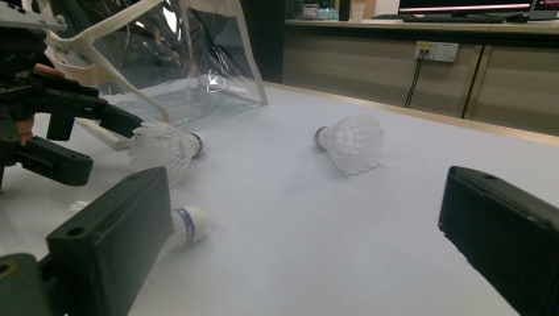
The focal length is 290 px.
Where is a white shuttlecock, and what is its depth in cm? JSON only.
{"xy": [350, 140], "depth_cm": 30.4}
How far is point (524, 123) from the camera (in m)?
1.24
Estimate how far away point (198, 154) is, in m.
0.33
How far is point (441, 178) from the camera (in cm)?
27.7
